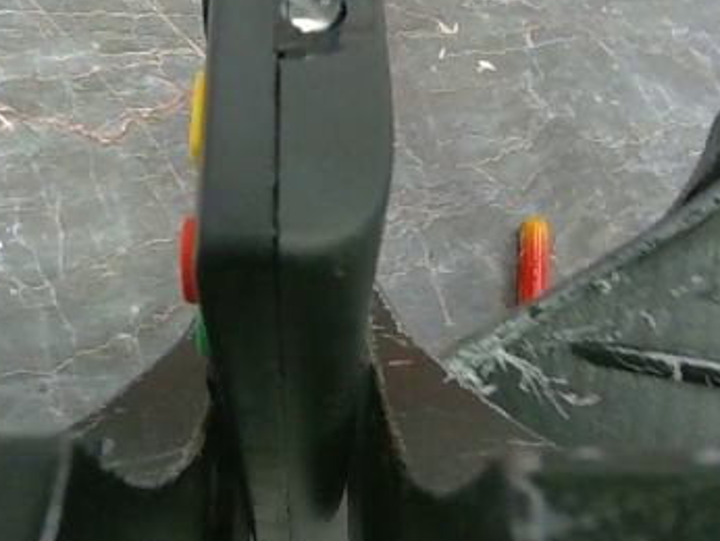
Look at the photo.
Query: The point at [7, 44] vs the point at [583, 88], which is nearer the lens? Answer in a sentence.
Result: The point at [7, 44] is the nearer one.
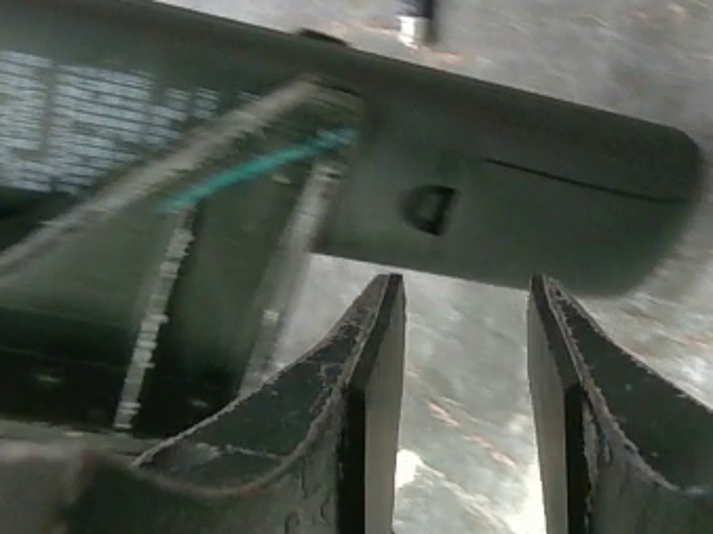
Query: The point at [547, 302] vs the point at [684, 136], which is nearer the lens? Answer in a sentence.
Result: The point at [547, 302] is the nearer one.
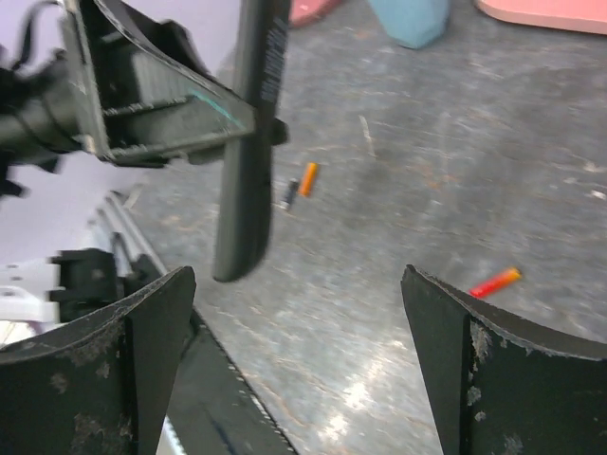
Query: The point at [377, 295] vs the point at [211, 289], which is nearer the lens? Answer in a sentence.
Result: The point at [377, 295] is the nearer one.
